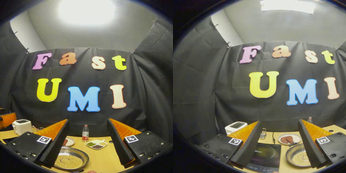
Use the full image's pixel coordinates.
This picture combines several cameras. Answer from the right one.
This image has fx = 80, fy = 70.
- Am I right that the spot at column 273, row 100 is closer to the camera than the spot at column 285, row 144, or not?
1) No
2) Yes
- 1
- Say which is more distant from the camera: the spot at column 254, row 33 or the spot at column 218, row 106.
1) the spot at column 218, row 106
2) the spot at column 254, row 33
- 2
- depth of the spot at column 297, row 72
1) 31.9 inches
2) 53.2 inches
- 1
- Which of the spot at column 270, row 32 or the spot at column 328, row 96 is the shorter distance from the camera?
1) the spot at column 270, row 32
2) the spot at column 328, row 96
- 2
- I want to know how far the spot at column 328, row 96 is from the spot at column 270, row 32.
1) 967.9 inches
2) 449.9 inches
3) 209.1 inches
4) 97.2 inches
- 4
